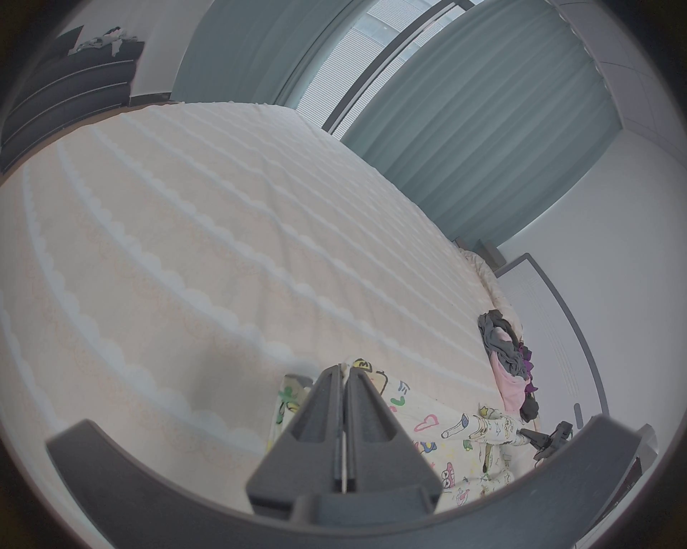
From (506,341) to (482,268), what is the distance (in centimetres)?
81.3

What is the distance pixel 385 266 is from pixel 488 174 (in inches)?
61.37

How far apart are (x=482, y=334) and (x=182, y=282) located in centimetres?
78.7

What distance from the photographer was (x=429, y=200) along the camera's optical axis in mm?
1408

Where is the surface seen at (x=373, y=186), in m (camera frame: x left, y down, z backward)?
(-0.123, -0.361, -0.711)

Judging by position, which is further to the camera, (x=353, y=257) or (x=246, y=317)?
(x=353, y=257)

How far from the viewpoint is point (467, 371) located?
1.133 ft

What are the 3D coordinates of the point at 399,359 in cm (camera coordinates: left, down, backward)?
(-7.8, 11.9, -24.0)

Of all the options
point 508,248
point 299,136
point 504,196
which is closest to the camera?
point 299,136

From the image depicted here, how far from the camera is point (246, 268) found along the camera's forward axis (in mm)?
180

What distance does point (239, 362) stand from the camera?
127 millimetres

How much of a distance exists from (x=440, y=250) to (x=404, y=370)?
2.355ft

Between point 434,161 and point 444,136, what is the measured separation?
0.205m

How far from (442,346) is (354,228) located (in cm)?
30.6

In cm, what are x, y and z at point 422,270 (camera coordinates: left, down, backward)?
(-22.0, -1.1, -49.5)

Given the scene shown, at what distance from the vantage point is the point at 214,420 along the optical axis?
0.091 metres

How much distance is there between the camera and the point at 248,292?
0.548ft

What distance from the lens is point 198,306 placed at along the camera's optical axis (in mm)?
130

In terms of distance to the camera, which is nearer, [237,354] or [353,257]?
[237,354]

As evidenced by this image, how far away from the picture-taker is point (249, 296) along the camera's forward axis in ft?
0.543

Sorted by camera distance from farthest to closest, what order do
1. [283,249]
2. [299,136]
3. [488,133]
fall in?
[488,133] → [299,136] → [283,249]

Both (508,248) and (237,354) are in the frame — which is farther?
(508,248)

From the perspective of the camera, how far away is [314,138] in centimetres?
65.3
